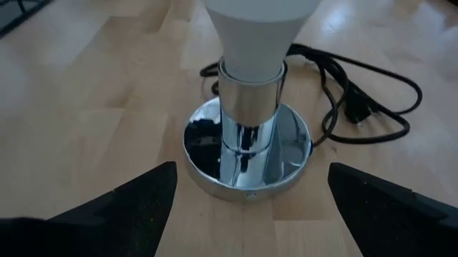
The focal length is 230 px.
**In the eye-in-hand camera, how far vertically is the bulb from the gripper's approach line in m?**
0.062m up

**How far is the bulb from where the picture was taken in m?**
0.087m

